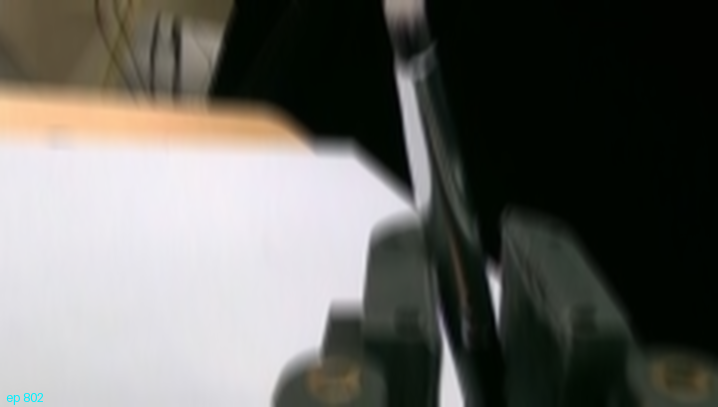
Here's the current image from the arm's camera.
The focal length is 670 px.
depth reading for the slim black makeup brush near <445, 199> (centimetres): 9.0
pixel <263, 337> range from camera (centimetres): 34.1
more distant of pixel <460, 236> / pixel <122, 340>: pixel <122, 340>
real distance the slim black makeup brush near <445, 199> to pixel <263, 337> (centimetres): 26.7
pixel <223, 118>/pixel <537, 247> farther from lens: pixel <223, 118>
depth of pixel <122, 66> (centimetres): 165.9
